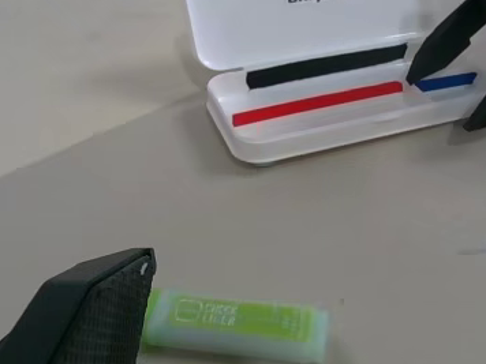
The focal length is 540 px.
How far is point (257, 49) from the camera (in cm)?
36.0
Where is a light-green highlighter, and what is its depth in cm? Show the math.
Position in the image: (275, 331)
Opposite edges: (233, 354), (237, 301)
Size in pixels = √((237 - 233)² + (354 - 301)²) = 53 px
True size ≈ 2.3 cm
Depth = focal length · true size / size in pixels = 540 · 2.3 / 53 = 23.4 cm
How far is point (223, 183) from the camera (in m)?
0.302
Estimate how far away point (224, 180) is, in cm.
30.4
